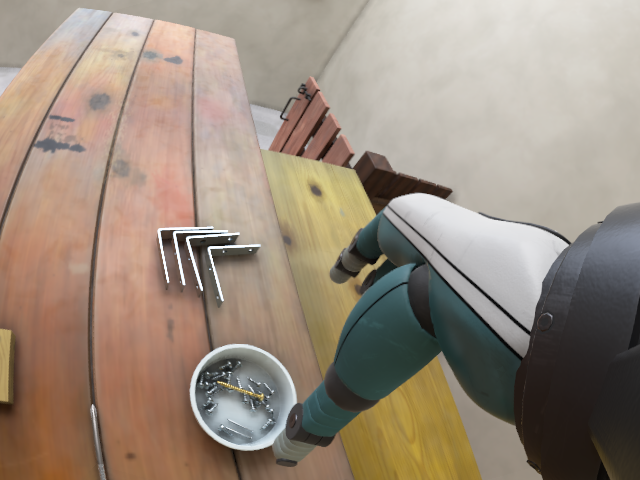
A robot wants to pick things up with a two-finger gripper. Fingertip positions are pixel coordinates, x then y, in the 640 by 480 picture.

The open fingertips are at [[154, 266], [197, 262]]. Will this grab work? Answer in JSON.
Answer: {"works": true}

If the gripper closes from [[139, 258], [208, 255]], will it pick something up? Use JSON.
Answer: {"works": false, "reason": "blocked"}

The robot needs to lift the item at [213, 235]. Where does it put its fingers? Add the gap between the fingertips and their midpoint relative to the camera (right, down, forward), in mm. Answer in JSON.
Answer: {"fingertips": [[148, 254], [198, 257]], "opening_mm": 54, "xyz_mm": [-152, 17, 321]}

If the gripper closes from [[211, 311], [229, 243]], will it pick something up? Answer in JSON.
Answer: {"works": false, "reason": "blocked"}

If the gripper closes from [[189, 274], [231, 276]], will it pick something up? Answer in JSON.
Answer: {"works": false, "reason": "blocked"}

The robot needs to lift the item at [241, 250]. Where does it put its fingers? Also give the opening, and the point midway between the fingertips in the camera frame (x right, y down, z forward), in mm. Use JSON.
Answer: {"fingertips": [[197, 253], [221, 267]], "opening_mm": 30, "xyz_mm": [-119, 22, 341]}

